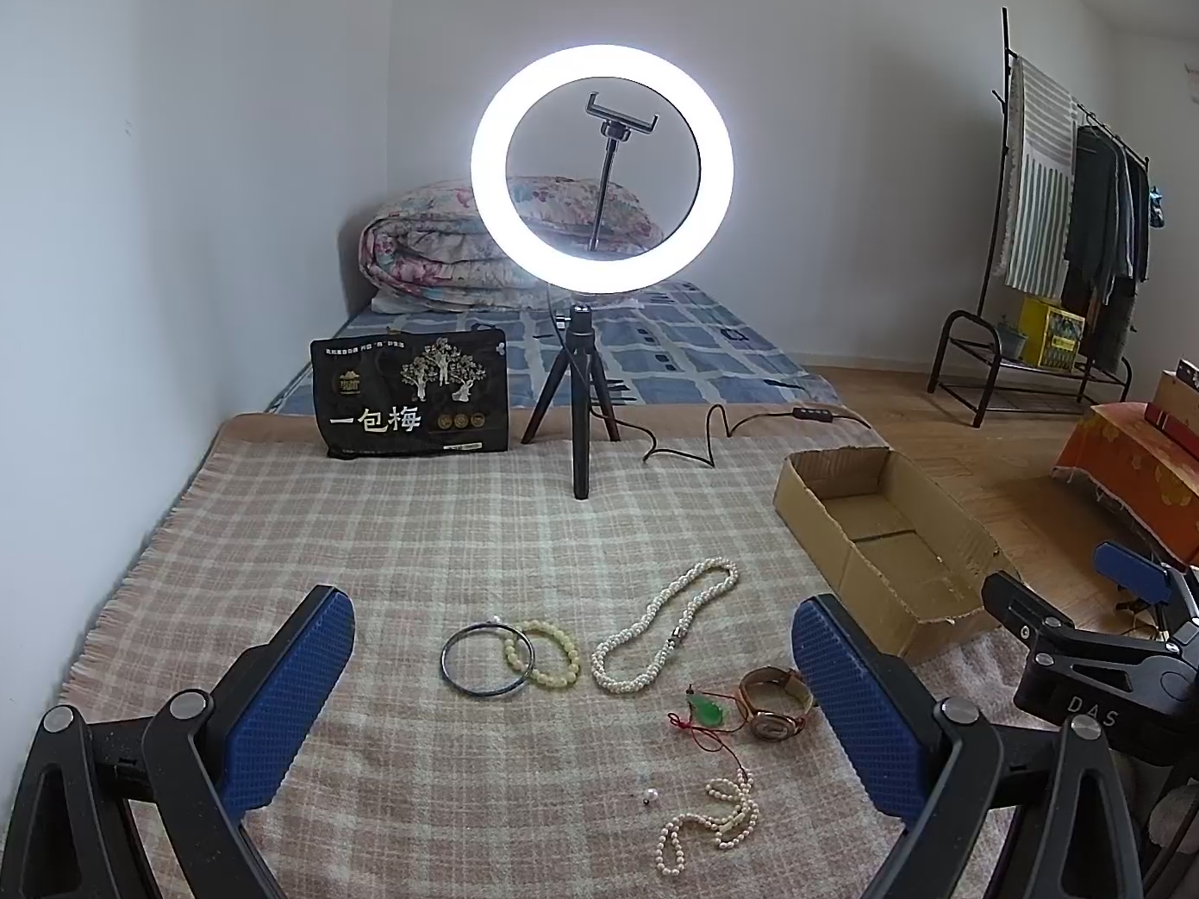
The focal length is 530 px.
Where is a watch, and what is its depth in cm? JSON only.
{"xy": [770, 726], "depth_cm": 31.1}
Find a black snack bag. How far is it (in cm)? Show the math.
Location: (386, 395)
Edges: (407, 334), (413, 454)
Span in the image = sqrt((413 - 407)**2 + (454 - 334)**2) = 120 px
True span ~ 14.4 cm
Distance from the camera = focal length * true span / span in the image = 530 * 14.4 / 120 = 63.6 cm
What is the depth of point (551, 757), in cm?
30.5
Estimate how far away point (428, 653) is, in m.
0.376
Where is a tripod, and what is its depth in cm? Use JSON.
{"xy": [577, 356], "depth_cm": 57.8}
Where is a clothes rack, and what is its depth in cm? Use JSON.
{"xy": [995, 364], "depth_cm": 147.3}
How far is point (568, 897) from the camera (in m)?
0.217
